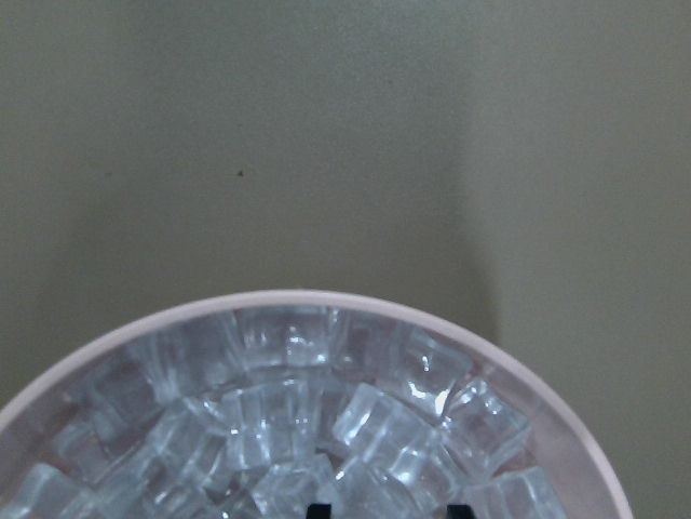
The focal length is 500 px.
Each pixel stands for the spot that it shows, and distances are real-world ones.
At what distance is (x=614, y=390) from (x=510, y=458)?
0.333 ft

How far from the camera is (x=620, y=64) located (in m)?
0.22

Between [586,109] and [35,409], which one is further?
[586,109]

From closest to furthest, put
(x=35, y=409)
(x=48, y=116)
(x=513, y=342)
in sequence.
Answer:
(x=35, y=409) → (x=48, y=116) → (x=513, y=342)

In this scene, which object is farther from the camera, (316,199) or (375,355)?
(316,199)

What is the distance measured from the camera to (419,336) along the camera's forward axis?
167 mm

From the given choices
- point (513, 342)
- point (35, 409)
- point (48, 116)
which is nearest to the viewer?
point (35, 409)

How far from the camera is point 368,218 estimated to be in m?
0.22

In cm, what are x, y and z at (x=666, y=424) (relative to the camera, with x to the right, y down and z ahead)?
(15.6, 8.1, 24.2)

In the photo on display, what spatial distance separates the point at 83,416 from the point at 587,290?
0.21 metres

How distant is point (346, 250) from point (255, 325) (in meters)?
0.07

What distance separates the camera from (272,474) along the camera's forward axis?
0.544ft

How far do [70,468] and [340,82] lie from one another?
0.564 ft

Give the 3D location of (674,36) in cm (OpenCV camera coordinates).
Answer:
(14.4, -9.7, 21.8)

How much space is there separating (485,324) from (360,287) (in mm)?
61

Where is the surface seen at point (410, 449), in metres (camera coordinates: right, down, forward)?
(0.021, 0.064, 0.167)

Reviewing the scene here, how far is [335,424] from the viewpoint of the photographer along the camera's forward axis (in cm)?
16.6

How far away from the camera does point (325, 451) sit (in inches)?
6.58

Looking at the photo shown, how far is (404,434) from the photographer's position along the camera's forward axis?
16.6 centimetres

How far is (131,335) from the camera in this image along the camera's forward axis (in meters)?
0.16

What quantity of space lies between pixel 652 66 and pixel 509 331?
133 millimetres

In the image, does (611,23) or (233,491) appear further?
(611,23)

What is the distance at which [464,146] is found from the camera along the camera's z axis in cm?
21.8
